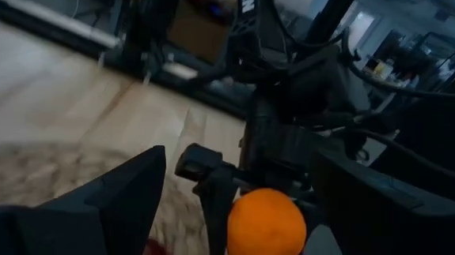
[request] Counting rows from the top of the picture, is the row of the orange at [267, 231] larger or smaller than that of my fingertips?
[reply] larger
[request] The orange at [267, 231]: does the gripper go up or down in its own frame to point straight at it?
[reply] down
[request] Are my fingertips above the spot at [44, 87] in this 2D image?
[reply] no
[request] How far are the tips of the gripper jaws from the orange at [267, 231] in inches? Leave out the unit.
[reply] 4.6
